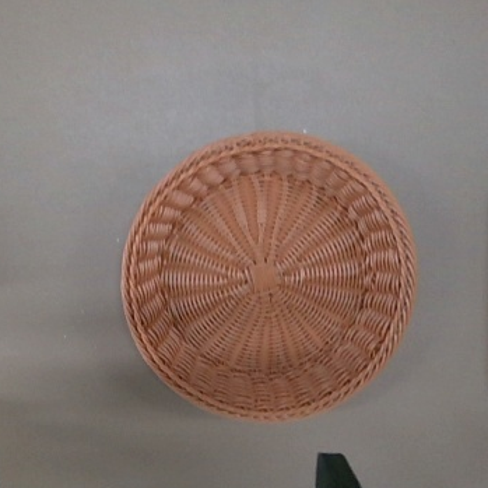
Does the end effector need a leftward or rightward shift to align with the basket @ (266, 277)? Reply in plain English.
Right.

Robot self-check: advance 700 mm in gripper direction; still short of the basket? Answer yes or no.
No

